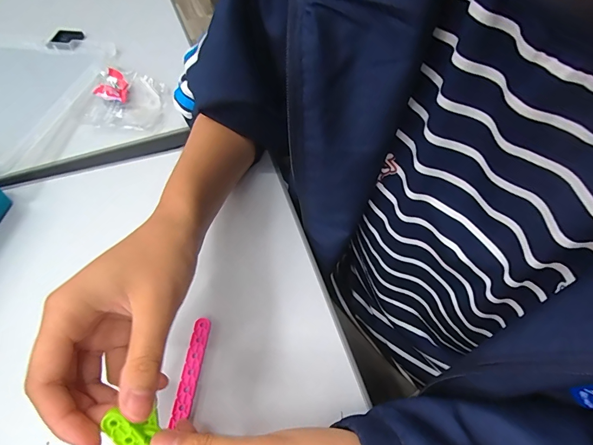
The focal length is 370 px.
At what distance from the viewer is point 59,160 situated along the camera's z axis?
1.339 ft

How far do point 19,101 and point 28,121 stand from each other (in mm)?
50

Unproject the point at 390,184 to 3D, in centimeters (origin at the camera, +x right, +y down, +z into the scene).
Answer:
(6.4, -2.5, 25.6)

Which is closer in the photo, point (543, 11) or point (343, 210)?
point (543, 11)

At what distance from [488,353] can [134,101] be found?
44.9 centimetres

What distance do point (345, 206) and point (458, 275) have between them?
9.0 cm

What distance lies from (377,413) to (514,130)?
0.177 meters

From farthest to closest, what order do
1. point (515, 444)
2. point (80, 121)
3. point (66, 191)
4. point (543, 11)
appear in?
point (80, 121)
point (66, 191)
point (515, 444)
point (543, 11)

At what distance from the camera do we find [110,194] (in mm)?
393

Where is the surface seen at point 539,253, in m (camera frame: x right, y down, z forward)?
(0.123, 0.017, 0.190)

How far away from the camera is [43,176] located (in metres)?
0.392

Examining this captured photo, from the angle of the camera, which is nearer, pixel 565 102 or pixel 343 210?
pixel 565 102

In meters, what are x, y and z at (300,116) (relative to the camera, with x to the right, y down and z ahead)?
(0.002, -0.060, 0.218)

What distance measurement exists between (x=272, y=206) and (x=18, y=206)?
0.256 metres

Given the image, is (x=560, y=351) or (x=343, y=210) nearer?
(x=560, y=351)

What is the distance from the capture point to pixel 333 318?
0.306 m

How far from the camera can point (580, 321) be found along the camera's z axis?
15.2 cm

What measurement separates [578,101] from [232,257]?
0.853ft

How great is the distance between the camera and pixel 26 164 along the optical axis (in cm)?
39.6

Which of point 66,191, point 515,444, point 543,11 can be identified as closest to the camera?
point 543,11

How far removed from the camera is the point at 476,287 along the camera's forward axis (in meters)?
0.235

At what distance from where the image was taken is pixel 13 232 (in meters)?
0.353

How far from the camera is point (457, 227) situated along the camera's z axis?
231 millimetres
